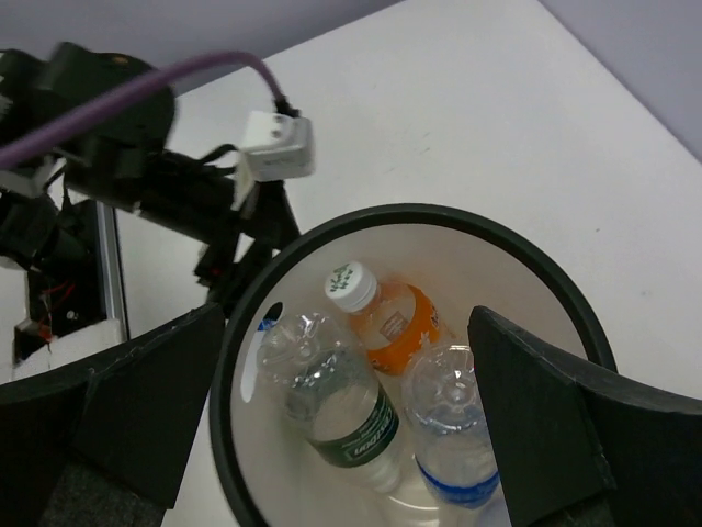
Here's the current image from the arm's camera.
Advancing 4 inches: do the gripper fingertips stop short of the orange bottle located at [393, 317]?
No.
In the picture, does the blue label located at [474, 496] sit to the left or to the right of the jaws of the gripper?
Right.
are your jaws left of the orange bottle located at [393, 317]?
Yes.
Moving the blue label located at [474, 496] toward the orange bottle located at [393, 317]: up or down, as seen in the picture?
Up.
